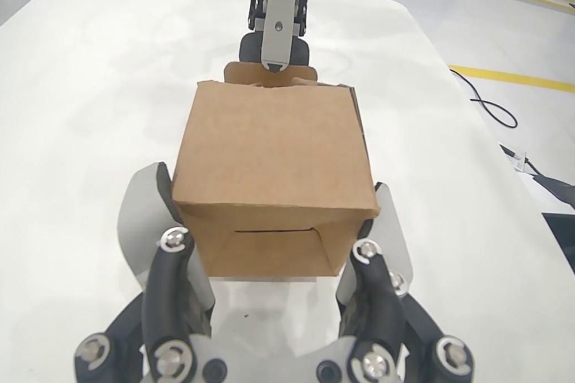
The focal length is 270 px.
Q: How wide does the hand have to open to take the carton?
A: 8.1cm
